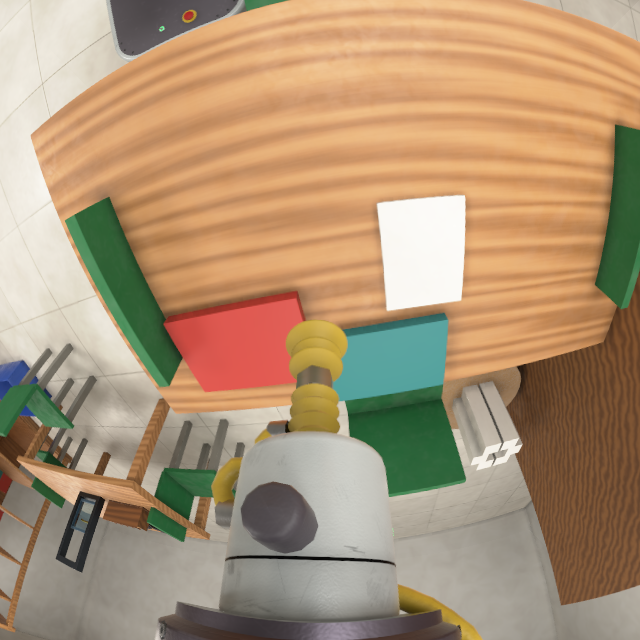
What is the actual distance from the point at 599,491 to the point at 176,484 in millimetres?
2309

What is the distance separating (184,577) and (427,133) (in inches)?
256.46

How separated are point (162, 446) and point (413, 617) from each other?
2.903m

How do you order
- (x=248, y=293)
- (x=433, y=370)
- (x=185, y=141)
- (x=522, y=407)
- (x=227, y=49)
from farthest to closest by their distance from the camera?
(x=522, y=407) > (x=433, y=370) > (x=248, y=293) > (x=185, y=141) > (x=227, y=49)

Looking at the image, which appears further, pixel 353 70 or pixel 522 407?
pixel 522 407

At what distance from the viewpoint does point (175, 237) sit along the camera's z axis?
20.70 inches

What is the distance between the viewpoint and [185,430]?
78.19 inches

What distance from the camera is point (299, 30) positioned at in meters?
0.322

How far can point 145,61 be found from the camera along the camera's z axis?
1.078 feet

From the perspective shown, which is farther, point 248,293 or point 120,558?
point 120,558

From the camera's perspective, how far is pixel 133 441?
233.9 centimetres

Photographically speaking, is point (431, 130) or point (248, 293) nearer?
point (431, 130)

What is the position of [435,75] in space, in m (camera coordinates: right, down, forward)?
(0.182, -0.384, 0.356)

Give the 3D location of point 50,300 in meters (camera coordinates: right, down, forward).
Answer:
(-1.722, -0.125, 1.450)

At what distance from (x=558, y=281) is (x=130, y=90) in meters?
0.949

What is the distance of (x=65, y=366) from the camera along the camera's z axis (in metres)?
1.798

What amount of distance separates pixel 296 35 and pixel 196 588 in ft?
21.097

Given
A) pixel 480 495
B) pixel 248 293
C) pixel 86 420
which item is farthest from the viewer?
pixel 480 495

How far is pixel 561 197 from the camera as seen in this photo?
1.486 feet

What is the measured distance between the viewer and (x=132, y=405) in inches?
78.87

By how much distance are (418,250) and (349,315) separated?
0.191 m

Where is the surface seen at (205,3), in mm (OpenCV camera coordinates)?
(-345, -952, 533)

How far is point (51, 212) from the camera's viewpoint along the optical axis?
3.706 feet
